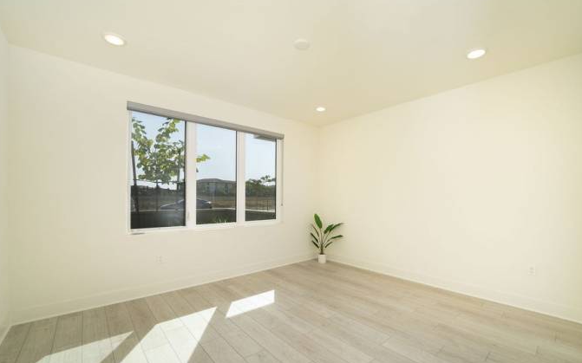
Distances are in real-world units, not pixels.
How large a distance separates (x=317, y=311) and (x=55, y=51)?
146 inches

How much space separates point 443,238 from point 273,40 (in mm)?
3138

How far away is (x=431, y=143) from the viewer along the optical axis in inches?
138

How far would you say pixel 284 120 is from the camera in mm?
4674

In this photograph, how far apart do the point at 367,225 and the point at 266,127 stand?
2.37 meters

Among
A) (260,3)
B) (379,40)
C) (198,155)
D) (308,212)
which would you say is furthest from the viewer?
(308,212)

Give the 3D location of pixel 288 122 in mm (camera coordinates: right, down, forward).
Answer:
(-29, -1056, 4726)

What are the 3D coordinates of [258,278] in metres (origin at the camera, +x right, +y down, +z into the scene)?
(-0.46, 1.45, 3.74)

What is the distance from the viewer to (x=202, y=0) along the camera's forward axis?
1977mm

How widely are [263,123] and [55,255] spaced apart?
3091 mm

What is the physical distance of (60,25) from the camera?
227 cm

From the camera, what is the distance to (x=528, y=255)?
2633mm

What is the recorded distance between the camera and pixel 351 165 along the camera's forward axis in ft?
15.0

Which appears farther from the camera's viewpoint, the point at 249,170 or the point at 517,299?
the point at 249,170

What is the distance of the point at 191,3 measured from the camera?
2015 millimetres

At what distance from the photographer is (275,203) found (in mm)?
4630

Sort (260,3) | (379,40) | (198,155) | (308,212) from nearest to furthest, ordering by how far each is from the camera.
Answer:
(260,3), (379,40), (198,155), (308,212)

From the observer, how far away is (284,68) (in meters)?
2.91

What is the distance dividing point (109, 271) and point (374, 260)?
3615mm

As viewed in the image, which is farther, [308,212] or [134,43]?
[308,212]

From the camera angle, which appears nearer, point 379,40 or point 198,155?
point 379,40

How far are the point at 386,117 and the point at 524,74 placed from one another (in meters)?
1.66

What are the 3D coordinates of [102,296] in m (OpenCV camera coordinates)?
(-2.05, 1.27, 2.81)
